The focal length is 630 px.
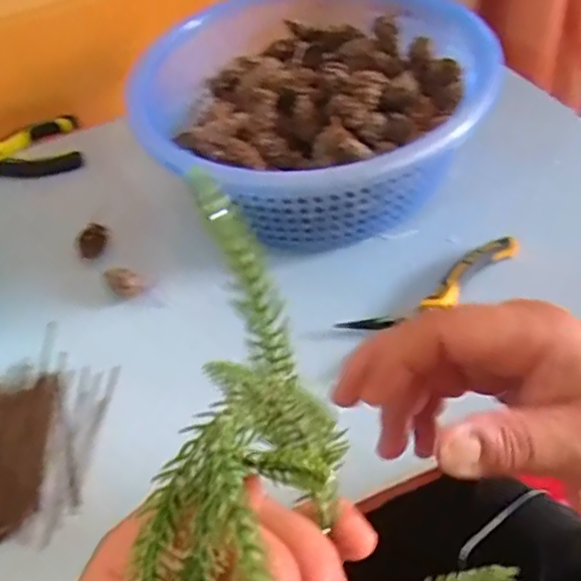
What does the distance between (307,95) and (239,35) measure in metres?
0.130

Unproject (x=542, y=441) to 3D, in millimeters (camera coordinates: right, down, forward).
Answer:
(89, 53, 221)

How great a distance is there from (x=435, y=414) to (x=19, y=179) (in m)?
0.467

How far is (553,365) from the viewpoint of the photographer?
0.763ft

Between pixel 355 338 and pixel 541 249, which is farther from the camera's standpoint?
pixel 541 249

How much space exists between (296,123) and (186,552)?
0.395 m

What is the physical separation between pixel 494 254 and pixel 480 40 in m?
0.165

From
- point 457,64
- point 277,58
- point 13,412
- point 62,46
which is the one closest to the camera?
point 13,412

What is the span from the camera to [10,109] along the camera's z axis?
701 millimetres

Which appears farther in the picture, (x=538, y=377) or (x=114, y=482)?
(x=114, y=482)

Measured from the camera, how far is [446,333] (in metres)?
0.239

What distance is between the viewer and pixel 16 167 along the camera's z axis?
590 mm

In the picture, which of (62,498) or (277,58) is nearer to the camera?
(62,498)

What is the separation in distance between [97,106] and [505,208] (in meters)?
0.459

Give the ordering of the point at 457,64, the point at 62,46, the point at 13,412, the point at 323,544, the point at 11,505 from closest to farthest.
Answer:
the point at 323,544
the point at 11,505
the point at 13,412
the point at 457,64
the point at 62,46

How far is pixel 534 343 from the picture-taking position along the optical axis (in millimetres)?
235

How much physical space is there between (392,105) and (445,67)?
0.163ft

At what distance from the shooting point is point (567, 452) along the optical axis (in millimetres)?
221

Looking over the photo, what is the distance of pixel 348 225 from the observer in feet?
1.492

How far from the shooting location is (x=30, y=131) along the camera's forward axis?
2.038 feet

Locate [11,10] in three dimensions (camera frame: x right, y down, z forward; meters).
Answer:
(-0.289, -0.290, 0.645)

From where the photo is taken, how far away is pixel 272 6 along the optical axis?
56.4cm

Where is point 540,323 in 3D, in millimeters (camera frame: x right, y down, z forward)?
(95, 13, 237)
